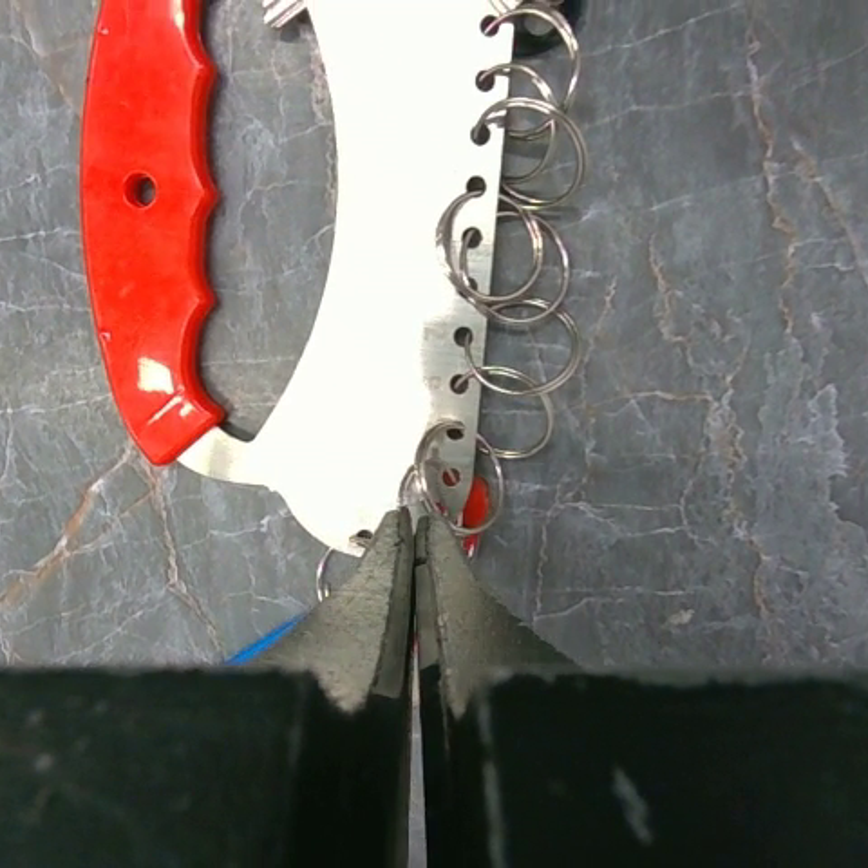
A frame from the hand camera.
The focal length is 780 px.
- When the curved silvery plate at pixel (384, 272) is moved to the long red clip, does it go right or left in the photo?
- Left
- If the goal is to move the gripper away from the red key, is the correct sideways direction left or right?
- Left
- which way does the red key move in the image to get to the curved silvery plate at pixel (384, 272), up or down?
- Up
